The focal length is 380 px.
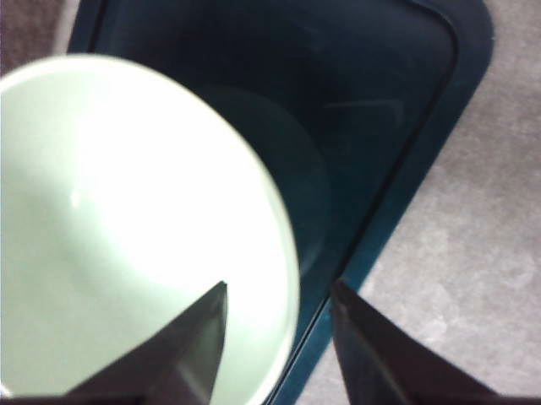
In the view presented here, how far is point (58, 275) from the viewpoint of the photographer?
0.554ft

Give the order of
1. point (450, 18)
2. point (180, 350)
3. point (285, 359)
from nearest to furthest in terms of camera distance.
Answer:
point (180, 350) < point (285, 359) < point (450, 18)

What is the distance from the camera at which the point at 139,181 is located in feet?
0.54

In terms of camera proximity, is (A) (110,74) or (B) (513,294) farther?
(B) (513,294)

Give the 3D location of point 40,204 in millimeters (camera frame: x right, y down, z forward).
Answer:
(-96, 1, 156)

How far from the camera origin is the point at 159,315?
179 mm

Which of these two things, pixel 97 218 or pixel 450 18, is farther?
pixel 97 218

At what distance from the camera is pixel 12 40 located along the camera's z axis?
0.18 metres

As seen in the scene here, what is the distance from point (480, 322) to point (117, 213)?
0.16 m

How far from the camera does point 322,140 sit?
0.16 m

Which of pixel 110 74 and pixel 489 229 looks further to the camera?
pixel 489 229

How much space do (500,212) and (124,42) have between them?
0.561ft

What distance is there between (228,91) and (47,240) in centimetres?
9.9

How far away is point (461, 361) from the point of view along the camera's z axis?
16.7 cm

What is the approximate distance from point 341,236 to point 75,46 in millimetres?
145

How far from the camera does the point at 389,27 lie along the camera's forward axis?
143mm

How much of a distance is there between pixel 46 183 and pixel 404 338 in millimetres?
142

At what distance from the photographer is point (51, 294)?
166 mm

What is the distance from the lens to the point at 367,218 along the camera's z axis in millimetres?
160

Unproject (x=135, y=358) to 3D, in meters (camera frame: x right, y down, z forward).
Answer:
(-0.029, 0.032, 0.079)

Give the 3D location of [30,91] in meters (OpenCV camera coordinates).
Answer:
(-0.077, -0.034, 0.120)

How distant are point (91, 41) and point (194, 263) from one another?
0.357 ft

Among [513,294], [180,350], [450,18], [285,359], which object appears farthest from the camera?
[513,294]
